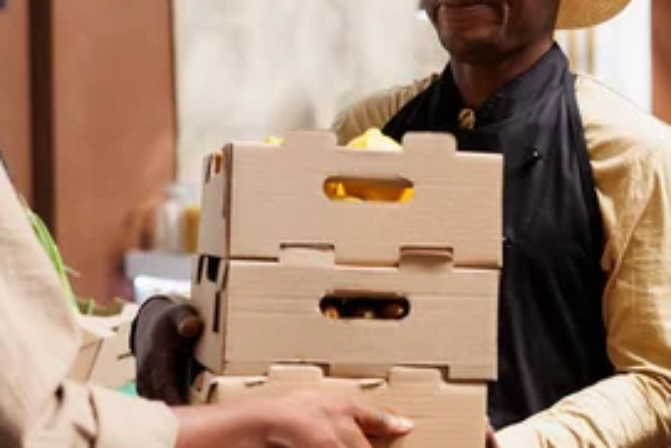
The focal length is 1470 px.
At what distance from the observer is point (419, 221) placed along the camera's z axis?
144 centimetres

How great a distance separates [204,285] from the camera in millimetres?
1598

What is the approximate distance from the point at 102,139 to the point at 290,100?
0.84 m

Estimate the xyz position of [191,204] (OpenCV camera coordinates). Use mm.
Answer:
(-511, -72, 5363)

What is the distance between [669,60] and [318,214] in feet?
22.3

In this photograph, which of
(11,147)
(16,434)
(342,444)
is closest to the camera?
(16,434)

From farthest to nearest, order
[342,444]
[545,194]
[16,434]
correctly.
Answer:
[545,194] > [342,444] > [16,434]

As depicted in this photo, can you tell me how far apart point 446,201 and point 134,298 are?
4023 mm

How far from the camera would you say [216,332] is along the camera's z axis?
1478 mm

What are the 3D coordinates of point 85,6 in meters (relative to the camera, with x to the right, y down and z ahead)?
(-0.88, -0.77, 5.29)

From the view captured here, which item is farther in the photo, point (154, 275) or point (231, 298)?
point (154, 275)

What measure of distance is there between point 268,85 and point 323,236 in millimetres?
4433

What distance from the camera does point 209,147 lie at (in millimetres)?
5672

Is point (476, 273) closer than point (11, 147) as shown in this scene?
Yes

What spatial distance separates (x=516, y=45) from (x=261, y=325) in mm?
624

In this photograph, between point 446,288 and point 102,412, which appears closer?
point 102,412

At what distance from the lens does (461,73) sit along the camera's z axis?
1940 millimetres

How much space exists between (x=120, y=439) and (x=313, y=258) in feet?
1.00

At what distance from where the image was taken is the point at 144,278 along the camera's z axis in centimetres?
498

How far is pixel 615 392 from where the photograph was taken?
5.61ft

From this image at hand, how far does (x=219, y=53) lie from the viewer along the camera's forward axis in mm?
5687

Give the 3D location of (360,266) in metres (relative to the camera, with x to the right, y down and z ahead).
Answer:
(0.02, 0.04, 1.45)

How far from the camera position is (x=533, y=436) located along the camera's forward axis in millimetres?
1629
